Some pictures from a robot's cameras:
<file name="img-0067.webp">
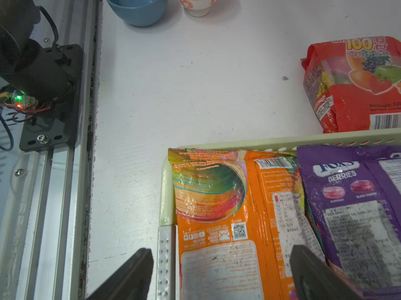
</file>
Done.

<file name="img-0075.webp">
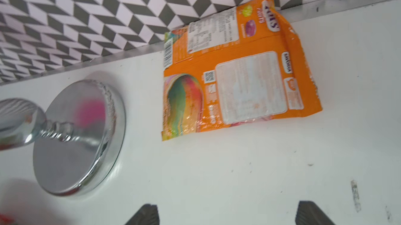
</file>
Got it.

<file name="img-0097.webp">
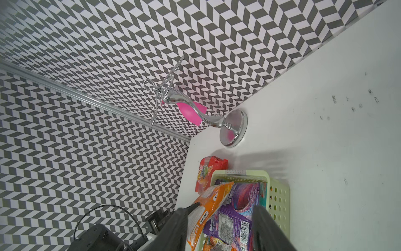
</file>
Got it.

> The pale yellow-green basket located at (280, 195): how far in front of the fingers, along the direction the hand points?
5.2 inches.
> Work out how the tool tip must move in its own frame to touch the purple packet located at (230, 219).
Right 1.8 inches, then down 8.2 inches, then forward 5.0 inches.
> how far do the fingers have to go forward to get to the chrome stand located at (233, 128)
15.8 inches.
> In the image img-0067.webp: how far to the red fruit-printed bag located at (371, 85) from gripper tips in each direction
Right 8.2 inches, then up 2.6 inches, then forward 6.8 inches.
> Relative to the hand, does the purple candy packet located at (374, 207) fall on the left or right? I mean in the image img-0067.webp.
Right.
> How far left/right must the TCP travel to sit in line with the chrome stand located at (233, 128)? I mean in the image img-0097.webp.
Right 3.6 inches.
